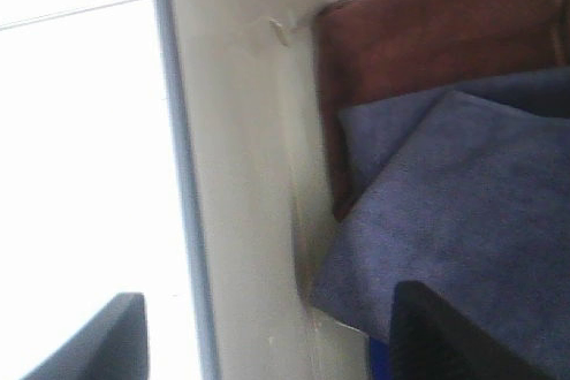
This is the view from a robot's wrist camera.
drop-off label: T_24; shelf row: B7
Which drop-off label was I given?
The drop-off label is T_24.
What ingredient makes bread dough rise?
Yeast.
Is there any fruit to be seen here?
No, none in view.
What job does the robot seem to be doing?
It seems to be handling cloths, perhaps putting them into a container or taking them out.
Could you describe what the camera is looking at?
The view looks down past two dark gripper fingers at a pale beige edge, with a bright white area on the left. On the right, a blue-grey cloth lies folded beside a reddish-brown one. A small patch of deeper blue shows near the bottom.
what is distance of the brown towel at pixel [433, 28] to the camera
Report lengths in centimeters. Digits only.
38.6
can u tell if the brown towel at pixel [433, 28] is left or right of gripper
right
